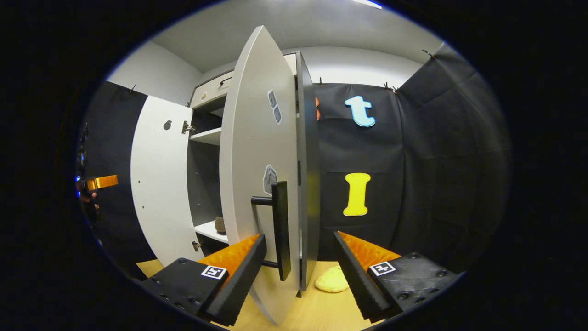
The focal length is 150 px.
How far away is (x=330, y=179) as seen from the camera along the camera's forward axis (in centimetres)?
89.7

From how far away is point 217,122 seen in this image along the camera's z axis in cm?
70.4

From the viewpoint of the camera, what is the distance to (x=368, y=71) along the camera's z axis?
0.96 metres

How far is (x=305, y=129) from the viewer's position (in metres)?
0.35

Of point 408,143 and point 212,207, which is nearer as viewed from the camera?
point 212,207

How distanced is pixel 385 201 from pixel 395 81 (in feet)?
4.10

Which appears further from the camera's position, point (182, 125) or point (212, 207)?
point (212, 207)

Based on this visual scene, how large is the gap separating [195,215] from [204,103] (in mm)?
569

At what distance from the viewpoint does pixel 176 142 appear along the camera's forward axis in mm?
443

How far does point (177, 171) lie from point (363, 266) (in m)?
0.65

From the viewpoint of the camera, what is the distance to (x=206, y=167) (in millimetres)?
633

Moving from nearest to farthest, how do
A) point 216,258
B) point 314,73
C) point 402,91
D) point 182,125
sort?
point 216,258
point 182,125
point 402,91
point 314,73

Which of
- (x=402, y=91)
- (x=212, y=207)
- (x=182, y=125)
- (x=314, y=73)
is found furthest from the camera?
(x=314, y=73)

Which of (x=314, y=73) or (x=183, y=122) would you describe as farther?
(x=314, y=73)

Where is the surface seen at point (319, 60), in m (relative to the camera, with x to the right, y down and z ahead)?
(0.236, -1.221, 1.061)

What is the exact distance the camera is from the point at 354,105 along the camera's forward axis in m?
0.91

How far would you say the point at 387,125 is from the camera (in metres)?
0.86

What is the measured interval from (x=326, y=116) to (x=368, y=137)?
332mm

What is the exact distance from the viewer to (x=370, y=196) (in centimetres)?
85.1

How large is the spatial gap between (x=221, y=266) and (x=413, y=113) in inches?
50.01

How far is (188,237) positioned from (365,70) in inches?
74.43

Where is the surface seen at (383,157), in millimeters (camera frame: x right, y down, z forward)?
(591, -85, 854)

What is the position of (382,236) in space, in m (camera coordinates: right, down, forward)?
(0.632, 0.548, 0.813)
